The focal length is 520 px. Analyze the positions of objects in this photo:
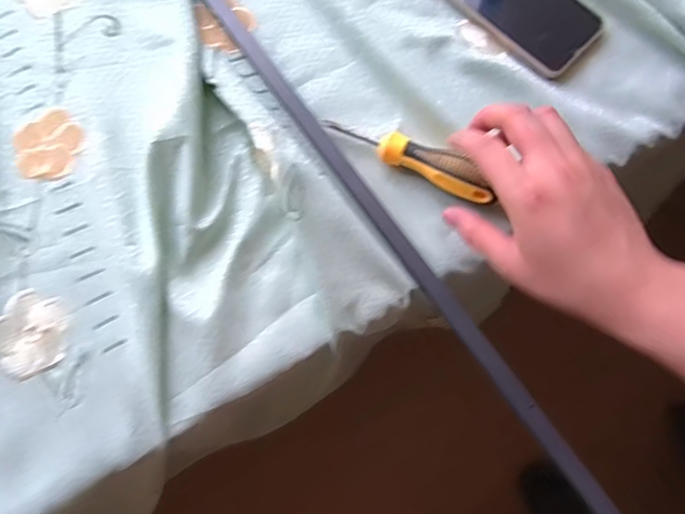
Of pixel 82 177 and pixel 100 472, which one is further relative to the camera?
pixel 82 177

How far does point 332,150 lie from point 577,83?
0.719ft

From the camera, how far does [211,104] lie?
1.433ft

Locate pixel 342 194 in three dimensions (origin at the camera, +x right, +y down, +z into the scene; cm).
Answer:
(0.1, -5.0, 40.7)

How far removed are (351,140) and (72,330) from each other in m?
0.260

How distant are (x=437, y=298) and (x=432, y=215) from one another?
0.069 metres

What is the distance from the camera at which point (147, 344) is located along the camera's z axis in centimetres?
40.4

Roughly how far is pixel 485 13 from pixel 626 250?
25.6cm

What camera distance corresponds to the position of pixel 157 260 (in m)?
0.411

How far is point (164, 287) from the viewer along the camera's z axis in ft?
1.342

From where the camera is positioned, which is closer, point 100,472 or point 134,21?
point 100,472

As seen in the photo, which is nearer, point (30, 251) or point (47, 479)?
point (47, 479)

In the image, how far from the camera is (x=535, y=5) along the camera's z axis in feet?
1.425

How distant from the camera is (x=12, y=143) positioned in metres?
0.449

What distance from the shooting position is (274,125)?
0.410m

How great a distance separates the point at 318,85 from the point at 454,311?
22.5cm

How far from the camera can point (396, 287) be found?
39.7 cm

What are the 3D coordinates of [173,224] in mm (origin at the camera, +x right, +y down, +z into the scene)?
(-131, -26, 415)

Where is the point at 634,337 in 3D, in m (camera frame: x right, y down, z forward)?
(0.170, 0.046, 0.293)

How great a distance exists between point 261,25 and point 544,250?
321mm

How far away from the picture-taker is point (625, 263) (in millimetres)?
289
